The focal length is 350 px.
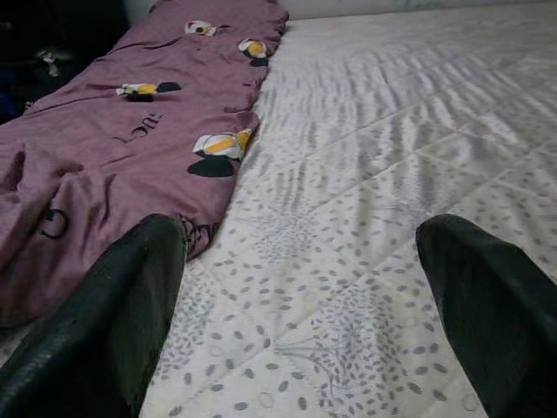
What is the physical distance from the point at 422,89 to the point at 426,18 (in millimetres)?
610

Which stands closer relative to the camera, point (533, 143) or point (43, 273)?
point (43, 273)

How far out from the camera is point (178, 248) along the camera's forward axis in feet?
0.309

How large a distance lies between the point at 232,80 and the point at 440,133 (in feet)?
1.363

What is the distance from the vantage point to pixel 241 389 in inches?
8.92

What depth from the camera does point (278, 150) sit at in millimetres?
494

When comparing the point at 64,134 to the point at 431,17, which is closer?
the point at 64,134

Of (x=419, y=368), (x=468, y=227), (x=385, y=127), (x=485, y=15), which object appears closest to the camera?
(x=468, y=227)

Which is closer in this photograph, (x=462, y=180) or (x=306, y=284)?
(x=306, y=284)

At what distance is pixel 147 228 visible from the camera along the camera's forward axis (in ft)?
0.273

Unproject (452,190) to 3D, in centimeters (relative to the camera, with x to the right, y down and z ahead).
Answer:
(18.6, -1.7, 38.0)

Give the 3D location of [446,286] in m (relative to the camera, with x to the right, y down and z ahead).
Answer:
(0.042, 0.020, 0.089)

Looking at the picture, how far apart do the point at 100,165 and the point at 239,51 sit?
19.71 inches

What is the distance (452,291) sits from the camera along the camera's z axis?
0.282ft

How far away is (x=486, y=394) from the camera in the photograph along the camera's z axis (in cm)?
7.4

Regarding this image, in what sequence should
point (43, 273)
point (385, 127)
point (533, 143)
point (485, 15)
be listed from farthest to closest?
1. point (485, 15)
2. point (385, 127)
3. point (533, 143)
4. point (43, 273)

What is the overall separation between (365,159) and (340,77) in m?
0.333

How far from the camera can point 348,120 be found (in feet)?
1.793

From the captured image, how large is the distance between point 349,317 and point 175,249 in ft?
0.670

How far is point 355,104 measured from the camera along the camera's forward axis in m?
0.598

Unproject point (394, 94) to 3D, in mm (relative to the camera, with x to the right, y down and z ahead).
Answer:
(202, -194, 616)

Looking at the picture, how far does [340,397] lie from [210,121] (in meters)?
0.435

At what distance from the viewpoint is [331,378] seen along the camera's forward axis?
23.1 centimetres
